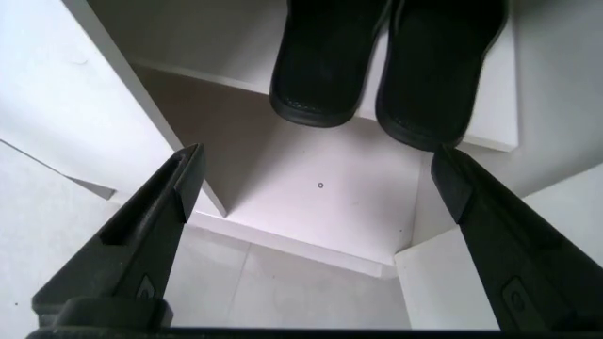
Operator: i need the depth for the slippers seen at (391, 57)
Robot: 27.6 cm.
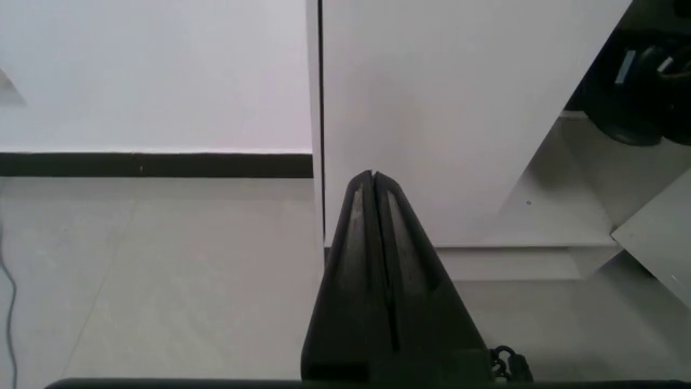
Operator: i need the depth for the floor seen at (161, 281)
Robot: 66.8 cm.
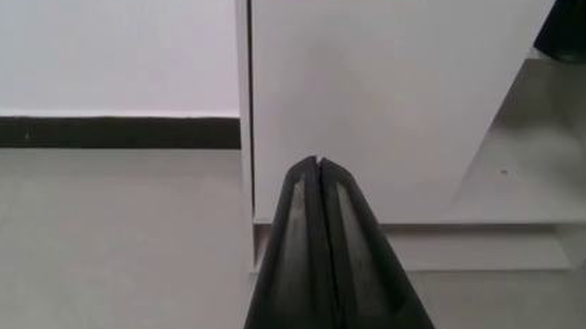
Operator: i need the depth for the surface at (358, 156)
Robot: 51.2 cm.
